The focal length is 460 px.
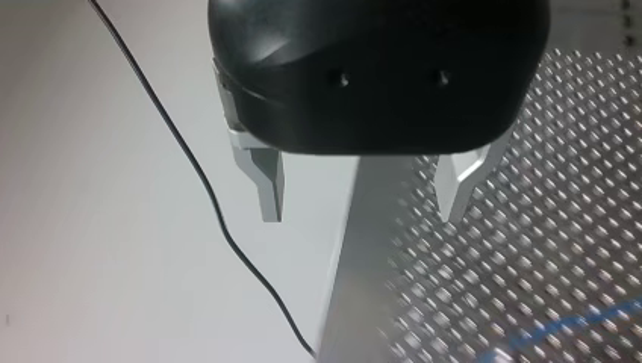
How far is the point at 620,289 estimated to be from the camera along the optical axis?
1.181 feet

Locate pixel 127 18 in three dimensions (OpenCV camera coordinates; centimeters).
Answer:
(-27.0, -24.2, 63.0)

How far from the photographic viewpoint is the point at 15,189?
0.498 m

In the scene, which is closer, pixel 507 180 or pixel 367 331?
pixel 367 331

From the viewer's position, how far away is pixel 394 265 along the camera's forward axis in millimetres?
391

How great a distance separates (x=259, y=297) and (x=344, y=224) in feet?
0.322

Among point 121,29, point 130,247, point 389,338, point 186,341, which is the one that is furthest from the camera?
point 121,29

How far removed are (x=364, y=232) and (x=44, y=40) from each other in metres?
0.532

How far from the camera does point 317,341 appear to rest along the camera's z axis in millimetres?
368

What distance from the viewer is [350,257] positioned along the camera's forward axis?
0.399 meters

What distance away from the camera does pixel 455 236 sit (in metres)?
0.398

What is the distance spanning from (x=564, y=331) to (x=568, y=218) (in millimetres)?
100

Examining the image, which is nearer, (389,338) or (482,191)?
(389,338)

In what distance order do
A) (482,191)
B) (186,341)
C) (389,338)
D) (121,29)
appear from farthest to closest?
(121,29)
(482,191)
(186,341)
(389,338)

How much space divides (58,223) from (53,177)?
6.1 centimetres

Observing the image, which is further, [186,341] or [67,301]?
[67,301]

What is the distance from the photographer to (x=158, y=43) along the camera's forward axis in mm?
600

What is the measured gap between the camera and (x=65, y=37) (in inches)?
24.68

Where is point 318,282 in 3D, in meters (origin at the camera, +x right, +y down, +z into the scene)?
(-0.007, 0.075, 0.401)

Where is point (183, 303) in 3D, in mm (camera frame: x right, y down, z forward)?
(-125, 95, 406)

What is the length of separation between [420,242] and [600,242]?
0.479 feet

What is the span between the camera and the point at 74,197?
1.596 feet

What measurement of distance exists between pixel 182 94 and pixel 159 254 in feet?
0.679
